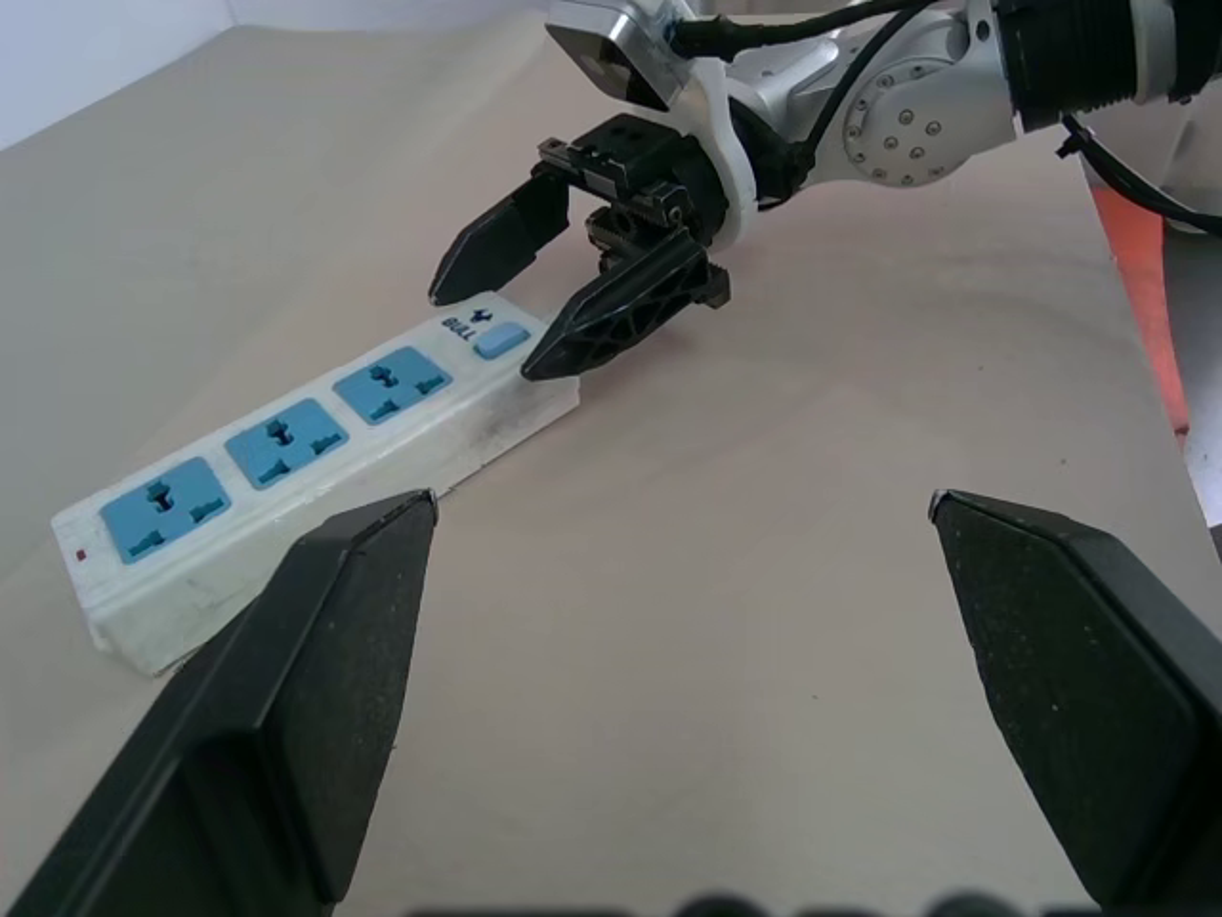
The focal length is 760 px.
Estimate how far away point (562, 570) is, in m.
0.255
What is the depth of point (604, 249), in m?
0.315
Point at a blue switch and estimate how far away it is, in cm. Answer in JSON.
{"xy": [506, 335], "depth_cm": 28.1}
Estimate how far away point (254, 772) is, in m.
0.059
